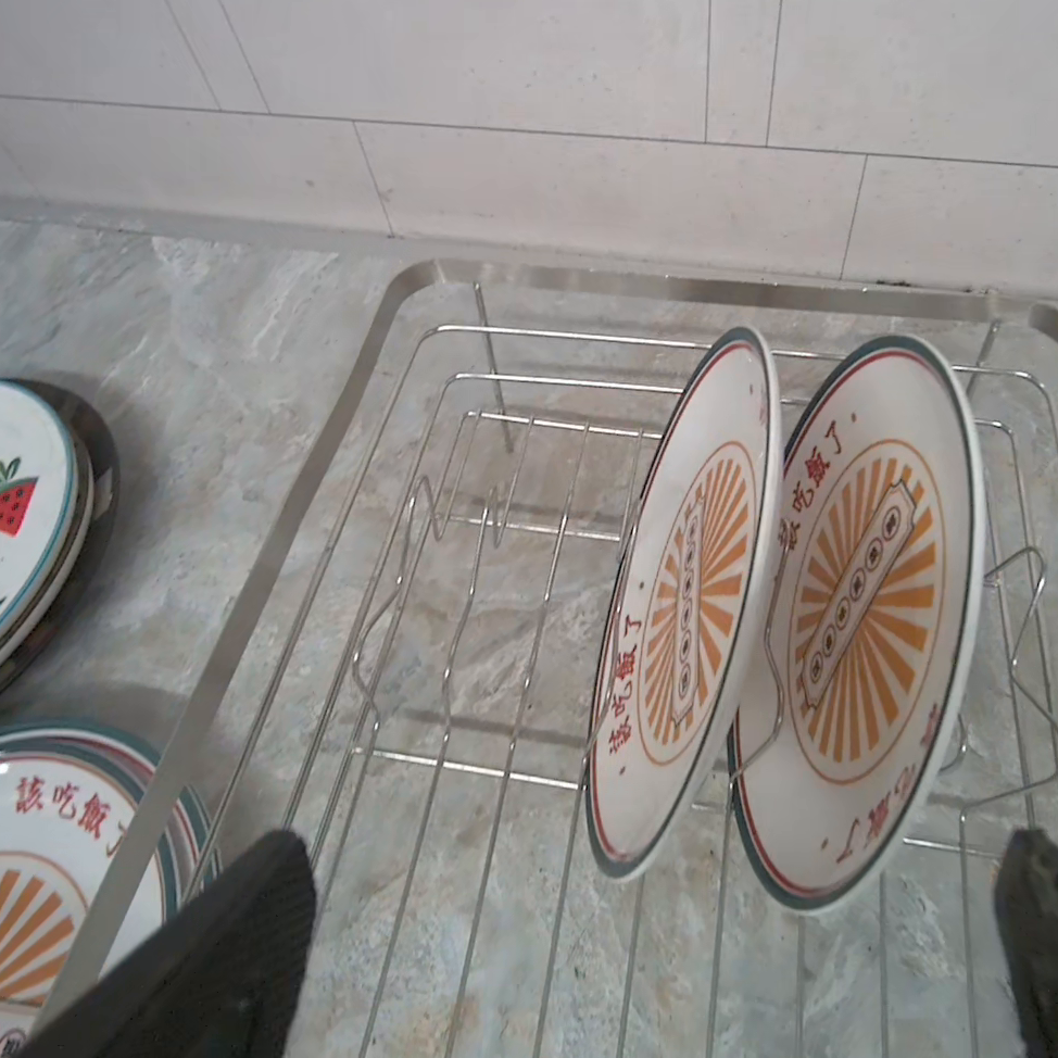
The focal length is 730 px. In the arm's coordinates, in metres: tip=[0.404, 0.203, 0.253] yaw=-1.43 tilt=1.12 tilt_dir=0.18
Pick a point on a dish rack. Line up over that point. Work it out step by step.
Dish rack: pixel (415, 725)
Spot straight below the gripper: (675, 992)
Offset right in the image ≈ -0.117 m
Offset up in the image ≈ 0.098 m
Image right, in the arm's axes = (cos(yaw), sin(yaw)) = (cos(-1.43), sin(-1.43)) = (0.140, -0.990)
Image up, in the arm's axes = (-sin(yaw), cos(yaw)) = (0.990, 0.140)
Move = offset right × image right + offset up × image up = -0.117 × (0.140, -0.990) + 0.098 × (0.990, 0.140) = (0.081, 0.130) m
New position = tip + move = (0.404, 0.203) + (0.081, 0.130) = (0.485, 0.333) m
Length of the move = √(0.081² + 0.130²) = 0.153 m
Lined up before moving (within 0.02 m)? 0.153 ≥ 0.02, so no
